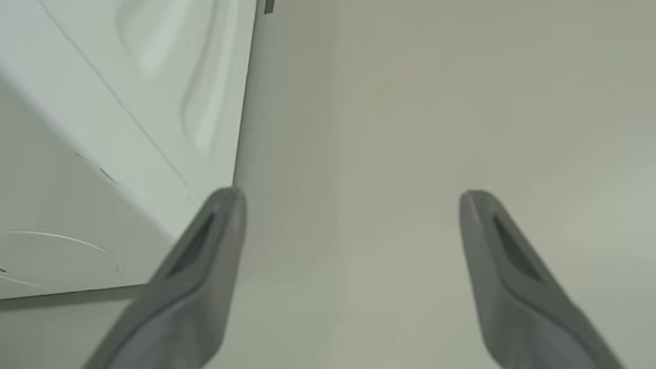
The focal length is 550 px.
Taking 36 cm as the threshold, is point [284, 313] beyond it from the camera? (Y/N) Y
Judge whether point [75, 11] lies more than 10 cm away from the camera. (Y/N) Y
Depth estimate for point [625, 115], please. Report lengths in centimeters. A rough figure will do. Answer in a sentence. From the viewpoint of this photo, point [625, 115] is 50 cm away.
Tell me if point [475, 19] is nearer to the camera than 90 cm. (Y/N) Y
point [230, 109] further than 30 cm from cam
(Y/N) Y
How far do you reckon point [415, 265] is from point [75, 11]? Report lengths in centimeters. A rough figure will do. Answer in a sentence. A string stretched from point [415, 265] to point [75, 11] would measure 31 cm.
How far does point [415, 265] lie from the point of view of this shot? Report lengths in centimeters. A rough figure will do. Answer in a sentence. The camera's distance to point [415, 265] comes out to 46 cm.
